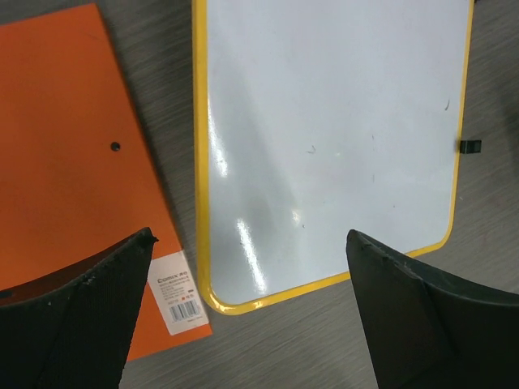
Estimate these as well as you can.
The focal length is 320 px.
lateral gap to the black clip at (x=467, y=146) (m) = right: 0.212
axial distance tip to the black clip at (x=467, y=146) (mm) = 157
